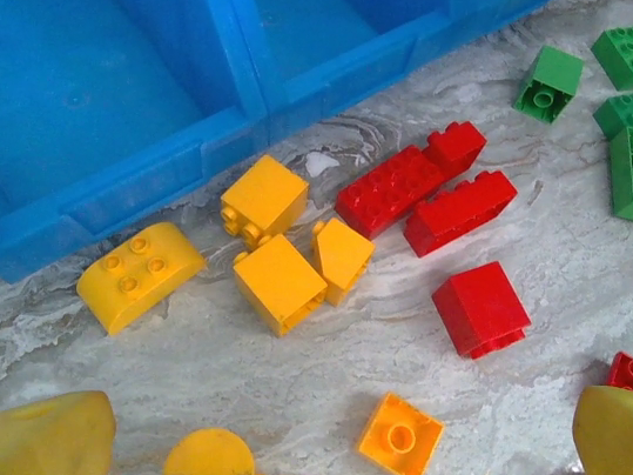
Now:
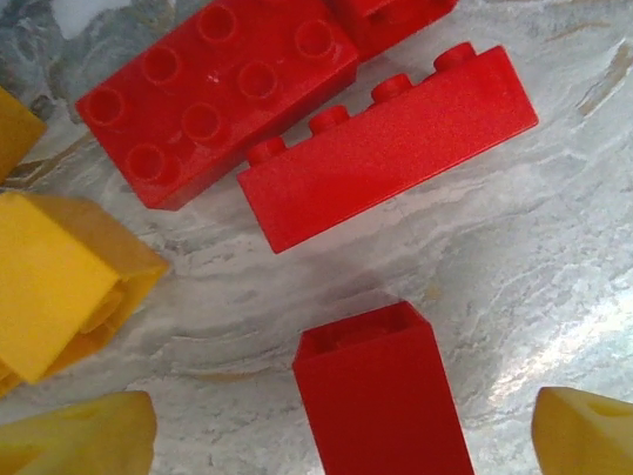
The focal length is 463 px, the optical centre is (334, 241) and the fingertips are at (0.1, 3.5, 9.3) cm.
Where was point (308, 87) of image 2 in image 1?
[429, 187]
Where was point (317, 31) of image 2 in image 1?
[430, 168]
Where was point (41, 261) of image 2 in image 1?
[345, 240]
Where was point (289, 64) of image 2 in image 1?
[421, 178]
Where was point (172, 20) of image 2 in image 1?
[356, 171]
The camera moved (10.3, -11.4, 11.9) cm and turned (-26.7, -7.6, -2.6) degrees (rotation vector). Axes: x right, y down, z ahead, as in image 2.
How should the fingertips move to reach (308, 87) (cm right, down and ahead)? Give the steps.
Same point in image 1: (429, 187)
Lens distortion: small
With the camera's turn undone = (429, 187) rotated by (26.7, 7.6, 2.6) degrees = (530, -65)
Parallax in x = 530 - 308 = 222 px
Pixels from centre = 530 - 334 = 196 px
Depth = (focal length · move right - pixels from centre · move ahead) / parallax = (463 · 10.3 - 196 · 11.9) / 222 = (4768.9 - 2332.4) / 222 = 2436.5 / 222 = 11.0 cm
Right of the camera = (x - centre x) · depth / focal length = (308 - 334) · 11.0 / 463 = -0.6 cm
Down from the camera = (y - centre y) · depth / focal length = (87 - 241) · 11.0 / 463 = -3.7 cm
From the fingertips = (right, down, depth) - fingertips = (-0.6, -3.7, 11.0) - (0.1, 3.5, 9.3) = (-0.7, -7.2, 1.7) cm
Between the fingers? no
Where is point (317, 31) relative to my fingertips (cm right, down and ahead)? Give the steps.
Same point in image 1: (430, 168)
Lens distortion: small
With the camera's turn undone = (430, 168) rotated by (26.7, 7.6, 2.6) degrees = (536, -93)
Parallax in x = 536 - 317 = 219 px
Pixels from centre = 536 - 334 = 202 px
Depth = (focal length · move right - pixels from centre · move ahead) / parallax = (463 · 10.3 - 202 · 11.9) / 219 = (4768.9 - 2403.8) / 219 = 2365.1 / 219 = 10.8 cm
Right of the camera = (x - centre x) · depth / focal length = (317 - 334) · 10.8 / 463 = -0.4 cm
Down from the camera = (y - centre y) · depth / focal length = (31 - 241) · 10.8 / 463 = -4.9 cm
From the fingertips = (right, down, depth) - fingertips = (-0.4, -4.9, 10.8) - (0.1, 3.5, 9.3) = (-0.5, -8.4, 1.5) cm
Between the fingers? no
